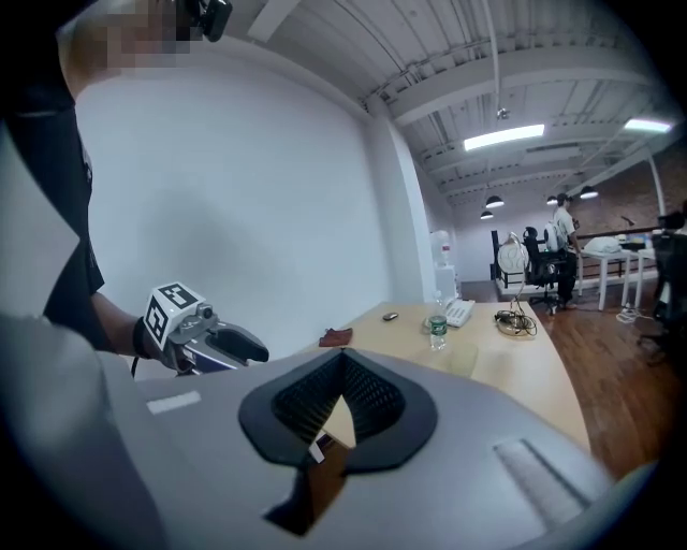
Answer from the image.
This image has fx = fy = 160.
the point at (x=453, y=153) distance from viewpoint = 2409 millimetres
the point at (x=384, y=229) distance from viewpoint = 1448 millimetres
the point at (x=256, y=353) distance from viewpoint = 221 millimetres
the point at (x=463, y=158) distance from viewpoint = 2340 millimetres
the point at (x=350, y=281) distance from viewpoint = 1052 millimetres
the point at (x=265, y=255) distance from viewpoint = 670 millimetres
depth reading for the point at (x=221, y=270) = 533 millimetres
